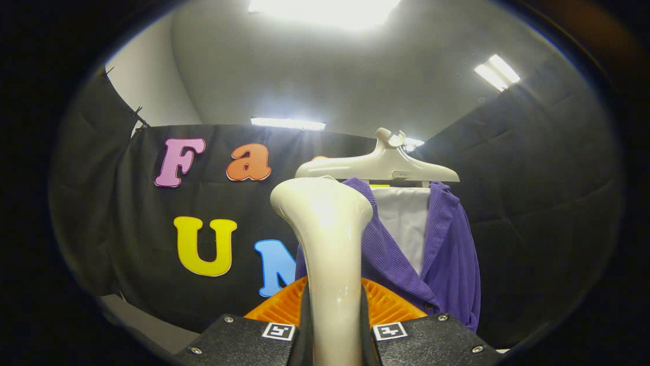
So which is further, the glossy cream plastic garment steamer @ (329, 257) or pixel (496, 165)?
pixel (496, 165)
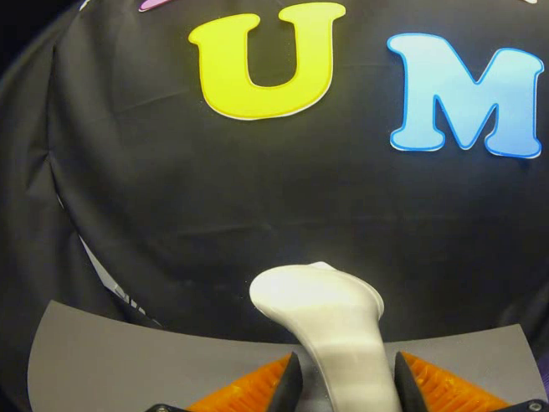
So which is further, the white garment steamer @ (346, 350) or the black booth wall @ (321, 208)?
the black booth wall
